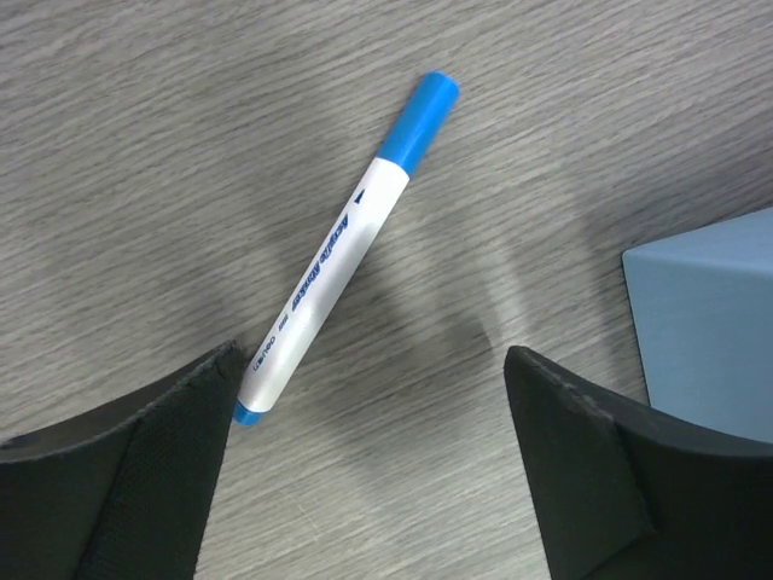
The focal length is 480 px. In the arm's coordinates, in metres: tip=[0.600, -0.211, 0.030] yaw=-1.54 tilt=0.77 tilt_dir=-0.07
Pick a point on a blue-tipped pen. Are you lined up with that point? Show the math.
Blue-tipped pen: pixel (338, 254)
Where the gripper would land if it went straight down: (374, 344)
Gap right in the picture ≈ -0.011 m
Gap up in the picture ≈ 0.030 m
Picture right, in the arm's axes = (cos(yaw), sin(yaw)) = (cos(-1.54), sin(-1.54)) = (0.031, -1.000)
Picture up, in the arm's axes = (-sin(yaw), cos(yaw)) = (1.000, 0.031)
Move = gap right × picture right + gap up × picture up = -0.011 × (0.031, -1.000) + 0.030 × (1.000, 0.031) = (0.030, 0.012) m
Target = tip + move = (0.600, -0.211) + (0.030, 0.012) = (0.630, -0.199) m
Length of the move = √(0.030² + 0.012²) = 0.032 m
Lined up (within 0.02 m)? 0.032 ≥ 0.02, so no
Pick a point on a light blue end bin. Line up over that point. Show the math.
Light blue end bin: pixel (713, 314)
Where the gripper would land if it went straight down: (374, 344)
Gap right in the picture ≈ 0.084 m
Gap up in the picture ≈ 0.015 m
Picture right, in the arm's axes = (cos(yaw), sin(yaw)) = (cos(-1.54), sin(-1.54)) = (0.031, -1.000)
Picture up, in the arm's axes = (-sin(yaw), cos(yaw)) = (1.000, 0.031)
Move = gap right × picture right + gap up × picture up = 0.084 × (0.031, -1.000) + 0.015 × (1.000, 0.031) = (0.018, -0.084) m
Target = tip + move = (0.600, -0.211) + (0.018, -0.084) = (0.618, -0.295) m
Length of the move = √(0.018² + (-0.084)²) = 0.086 m
Lined up before the move (within 0.02 m)? 0.086 ≥ 0.02, so no
